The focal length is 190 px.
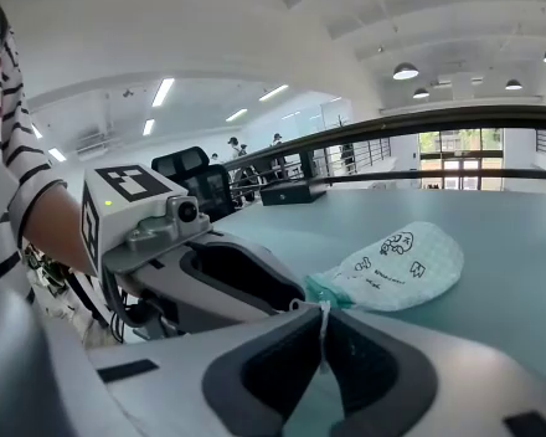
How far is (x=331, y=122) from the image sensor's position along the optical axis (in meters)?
5.36

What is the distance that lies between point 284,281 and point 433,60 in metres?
6.88

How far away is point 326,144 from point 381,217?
1.773 ft

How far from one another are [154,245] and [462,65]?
7282mm

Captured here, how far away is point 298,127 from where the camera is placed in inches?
236.92

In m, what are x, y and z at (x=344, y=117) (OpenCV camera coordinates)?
(2.077, -3.185, 5.097)

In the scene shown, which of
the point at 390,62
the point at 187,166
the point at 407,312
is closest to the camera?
the point at 407,312

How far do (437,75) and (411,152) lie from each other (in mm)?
2883

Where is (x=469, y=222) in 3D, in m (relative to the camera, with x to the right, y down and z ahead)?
(0.408, 0.010, 0.259)

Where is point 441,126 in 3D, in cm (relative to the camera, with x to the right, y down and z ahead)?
(56.2, -33.4, 44.1)

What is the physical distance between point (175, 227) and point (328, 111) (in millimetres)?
6438

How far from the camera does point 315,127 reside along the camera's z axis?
5.68 m

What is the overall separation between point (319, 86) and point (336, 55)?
1075mm

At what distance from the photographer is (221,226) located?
2.516 feet

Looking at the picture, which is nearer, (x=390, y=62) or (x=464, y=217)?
(x=464, y=217)

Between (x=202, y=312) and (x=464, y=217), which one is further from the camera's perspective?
(x=464, y=217)

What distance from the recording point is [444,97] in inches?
150.43

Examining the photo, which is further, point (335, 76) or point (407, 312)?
point (335, 76)

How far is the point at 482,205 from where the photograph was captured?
291 millimetres

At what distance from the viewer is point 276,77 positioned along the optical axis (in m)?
3.65

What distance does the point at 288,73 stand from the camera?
12.191 ft

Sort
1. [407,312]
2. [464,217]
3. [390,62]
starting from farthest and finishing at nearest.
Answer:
1. [390,62]
2. [464,217]
3. [407,312]

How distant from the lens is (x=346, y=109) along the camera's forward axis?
195.51 inches
